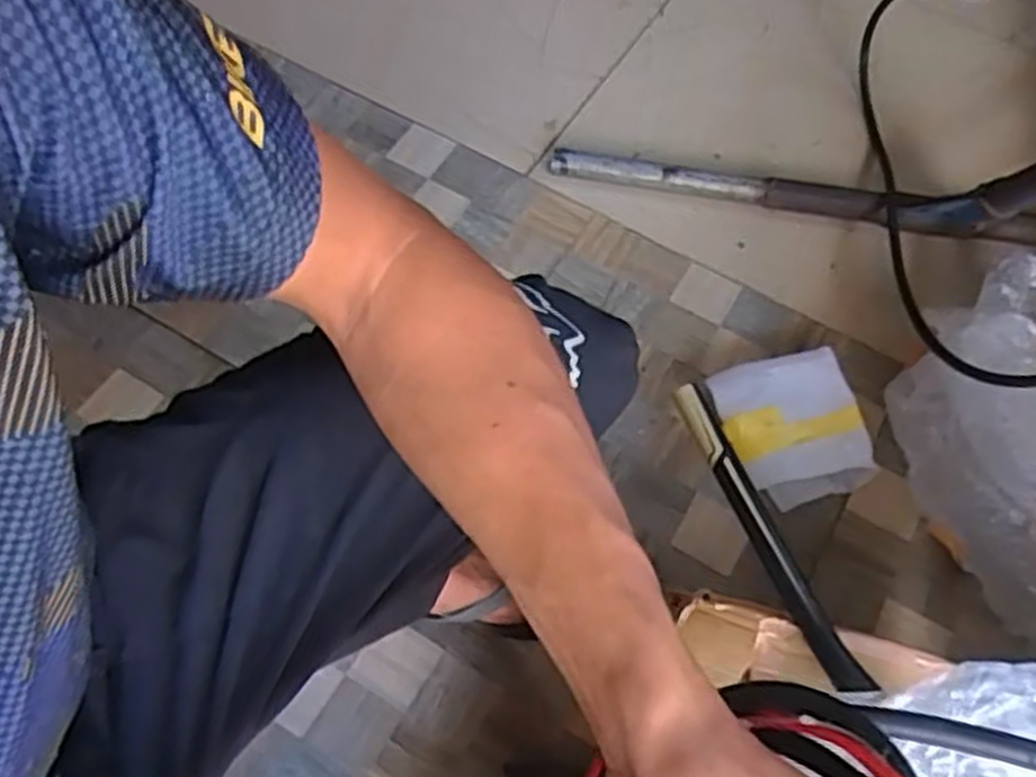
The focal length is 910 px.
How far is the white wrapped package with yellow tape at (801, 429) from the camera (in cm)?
94.3
